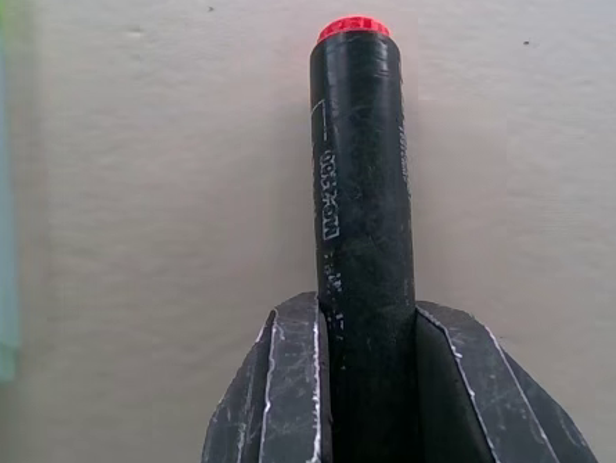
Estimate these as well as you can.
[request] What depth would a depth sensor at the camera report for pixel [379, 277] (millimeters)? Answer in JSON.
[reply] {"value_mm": 90}
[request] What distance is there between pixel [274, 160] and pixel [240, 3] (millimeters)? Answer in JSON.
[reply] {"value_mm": 39}
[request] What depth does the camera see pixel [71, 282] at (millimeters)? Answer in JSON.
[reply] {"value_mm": 104}
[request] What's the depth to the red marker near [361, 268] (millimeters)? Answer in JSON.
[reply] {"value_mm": 91}
